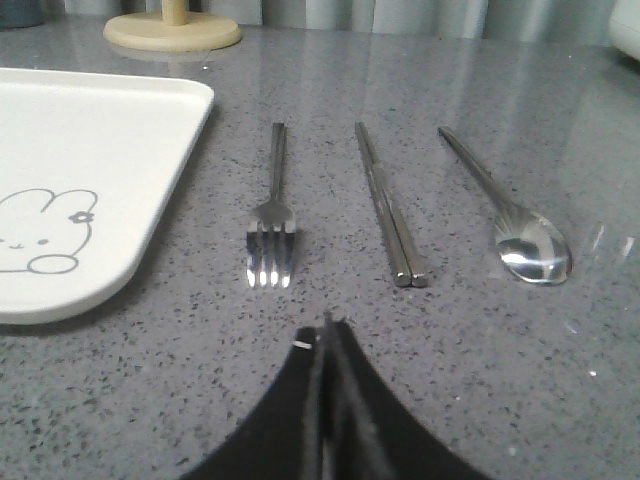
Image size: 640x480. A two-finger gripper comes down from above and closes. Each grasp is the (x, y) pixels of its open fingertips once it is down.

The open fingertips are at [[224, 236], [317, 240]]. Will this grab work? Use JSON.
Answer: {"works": true}

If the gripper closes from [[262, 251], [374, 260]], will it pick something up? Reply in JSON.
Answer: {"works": false, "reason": "finger_hits_object"}

